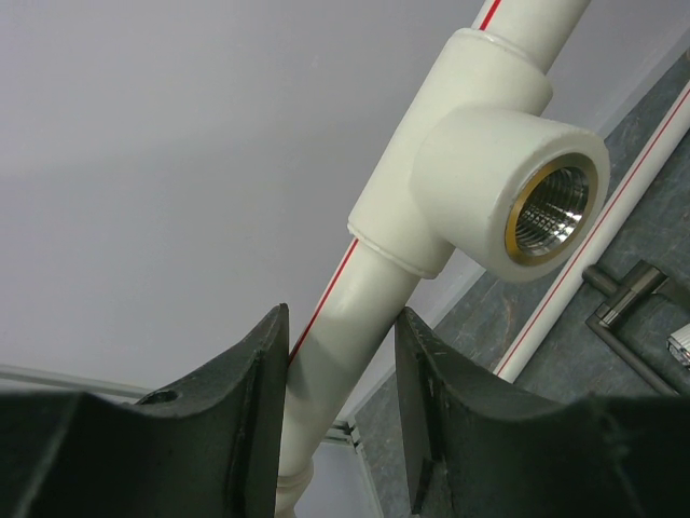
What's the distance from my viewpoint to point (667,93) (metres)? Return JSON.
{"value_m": 0.468}
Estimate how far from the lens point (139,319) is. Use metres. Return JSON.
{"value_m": 0.539}
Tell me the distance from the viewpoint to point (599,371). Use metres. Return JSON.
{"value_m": 0.431}
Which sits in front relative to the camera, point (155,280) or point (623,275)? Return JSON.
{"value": "point (623,275)"}
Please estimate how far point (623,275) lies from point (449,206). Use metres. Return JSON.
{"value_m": 0.424}
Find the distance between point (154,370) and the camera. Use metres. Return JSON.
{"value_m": 0.594}
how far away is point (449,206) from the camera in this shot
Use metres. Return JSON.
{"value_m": 0.109}
